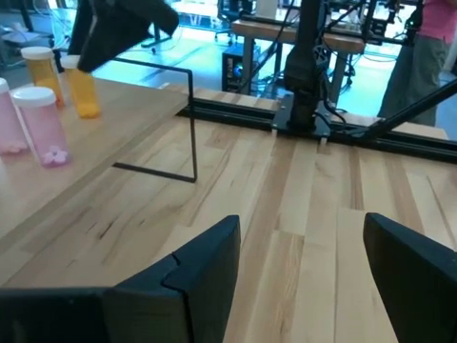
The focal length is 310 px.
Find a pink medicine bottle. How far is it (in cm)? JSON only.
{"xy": [34, 99], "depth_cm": 22.8}
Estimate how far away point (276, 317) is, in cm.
32.6
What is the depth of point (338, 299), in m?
0.352
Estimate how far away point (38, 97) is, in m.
0.230
